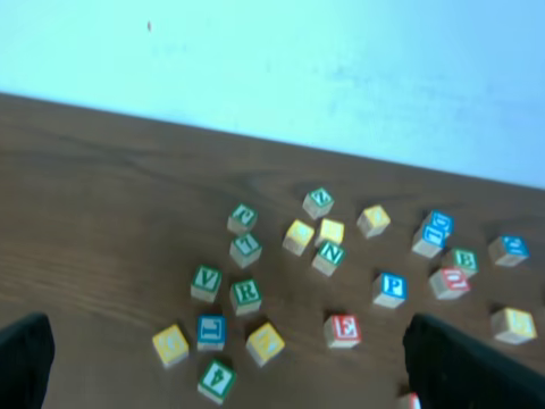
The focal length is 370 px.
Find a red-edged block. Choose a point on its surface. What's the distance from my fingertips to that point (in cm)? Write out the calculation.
Where the fingertips would meet: pixel (221, 335), depth ≈ 9.5 cm
Red-edged block: pixel (342, 333), depth ≈ 42.0 cm
Ahead = object depth - fingertip depth = 42.0 - 9.5 = 32.5 cm
Right of the fingertips ≈ 13.5 cm
Down from the fingertips ≈ 11.4 cm
Total distance = √(ahead² + right² + down²) = √(32.5² + 13.5² + 11.4²) = 37.0 cm
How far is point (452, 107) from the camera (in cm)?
53.7
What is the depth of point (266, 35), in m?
0.503
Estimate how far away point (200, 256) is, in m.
0.500
